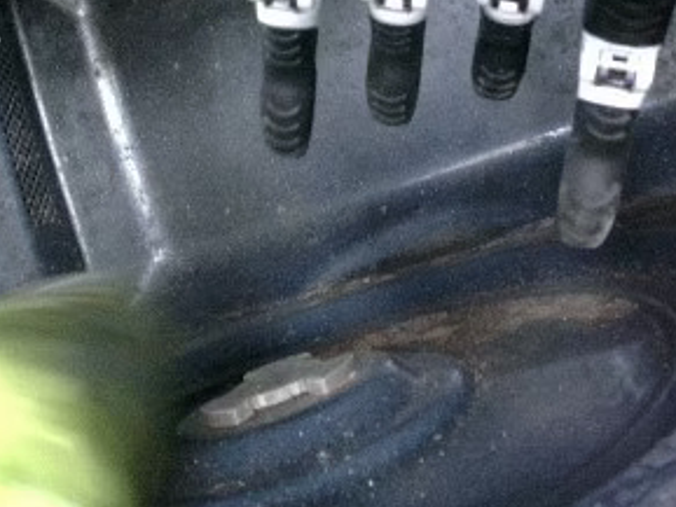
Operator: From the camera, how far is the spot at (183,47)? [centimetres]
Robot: 30.5 centimetres
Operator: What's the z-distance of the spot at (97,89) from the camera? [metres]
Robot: 0.311 metres
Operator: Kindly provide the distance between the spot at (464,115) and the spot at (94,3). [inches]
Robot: 5.7 inches
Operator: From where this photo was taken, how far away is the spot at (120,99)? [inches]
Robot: 12.3 inches
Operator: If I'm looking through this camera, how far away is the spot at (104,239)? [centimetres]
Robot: 31.2 centimetres
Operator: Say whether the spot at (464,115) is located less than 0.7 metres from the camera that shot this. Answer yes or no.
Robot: yes
